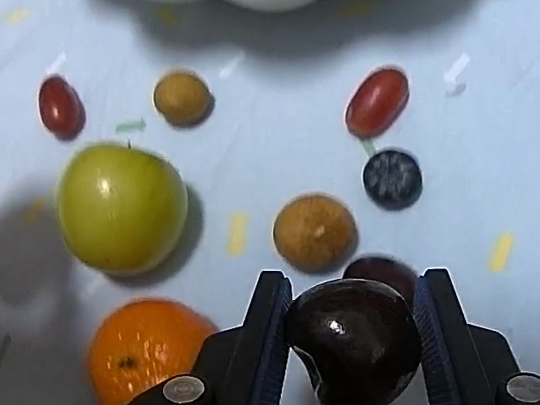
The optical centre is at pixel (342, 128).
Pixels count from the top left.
<question>xyz of the blueberry relative to the camera, in centimeters, axes x right, y down, z forward.</question>
<answer>1.4, 1.3, 19.3</answer>
<question>Find the dark cherry in the camera frame (x right, y down, z forward) and report its coordinates in centimeters.</question>
<answer>0.1, 4.1, 10.4</answer>
<question>how far is the green apple from the camera along each axis (x right, y down, z forward)? give three numbers in centimeters.</question>
<answer>-7.6, 2.1, 16.7</answer>
